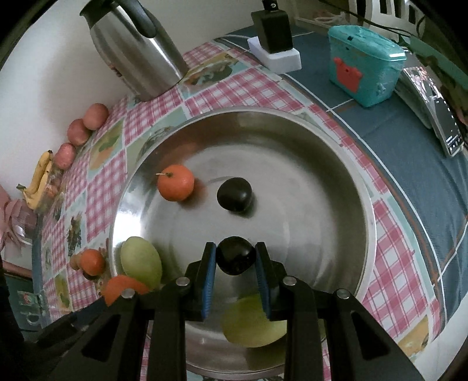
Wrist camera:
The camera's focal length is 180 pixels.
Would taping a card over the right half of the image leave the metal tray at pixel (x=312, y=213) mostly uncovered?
No.
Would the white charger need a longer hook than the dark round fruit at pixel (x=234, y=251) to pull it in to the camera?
Yes.
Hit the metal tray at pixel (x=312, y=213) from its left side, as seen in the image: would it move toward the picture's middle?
No.
